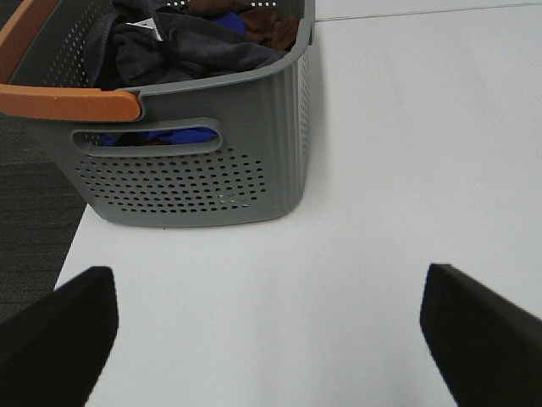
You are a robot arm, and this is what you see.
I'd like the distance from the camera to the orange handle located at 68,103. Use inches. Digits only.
11.7
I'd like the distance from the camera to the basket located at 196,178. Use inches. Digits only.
14.6
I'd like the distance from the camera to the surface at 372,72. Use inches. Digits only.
23.2
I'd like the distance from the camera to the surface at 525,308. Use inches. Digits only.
14.0
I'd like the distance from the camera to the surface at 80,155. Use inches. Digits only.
14.1
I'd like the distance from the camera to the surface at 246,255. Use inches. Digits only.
16.5
